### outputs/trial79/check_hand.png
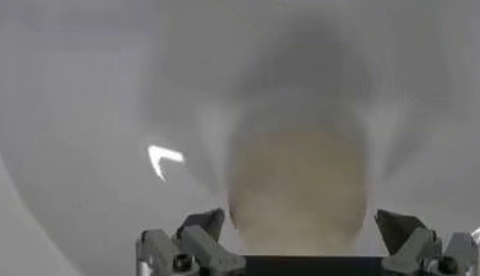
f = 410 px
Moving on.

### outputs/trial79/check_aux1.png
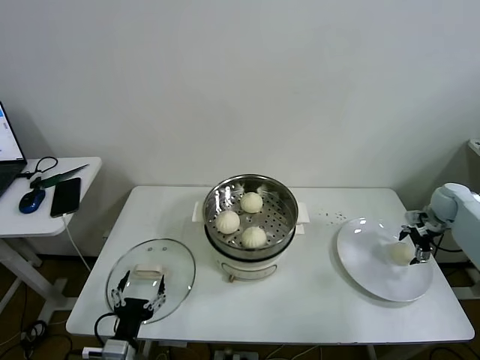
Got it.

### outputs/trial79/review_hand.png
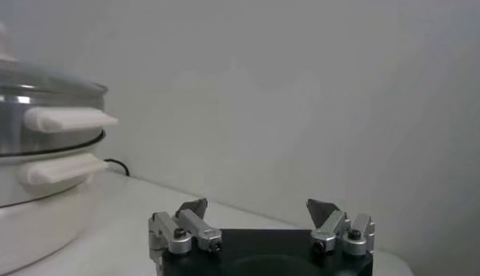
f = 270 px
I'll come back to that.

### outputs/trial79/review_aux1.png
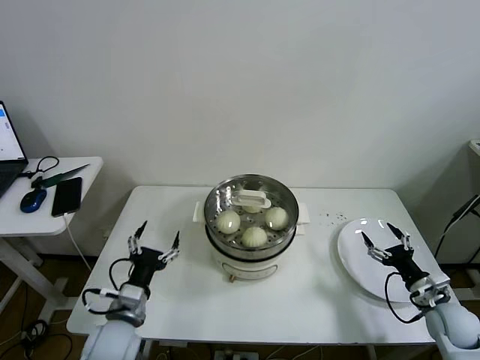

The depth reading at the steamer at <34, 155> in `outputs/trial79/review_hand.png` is 28.6 cm.
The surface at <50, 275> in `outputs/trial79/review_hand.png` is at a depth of 32.1 cm.
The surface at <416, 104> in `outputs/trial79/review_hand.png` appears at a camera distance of 46.2 cm.
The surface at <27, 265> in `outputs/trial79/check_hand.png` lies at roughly 26.5 cm from the camera.
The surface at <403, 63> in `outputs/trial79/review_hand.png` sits 46.0 cm from the camera.
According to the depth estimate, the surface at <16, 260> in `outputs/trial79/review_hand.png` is 30.4 cm from the camera.
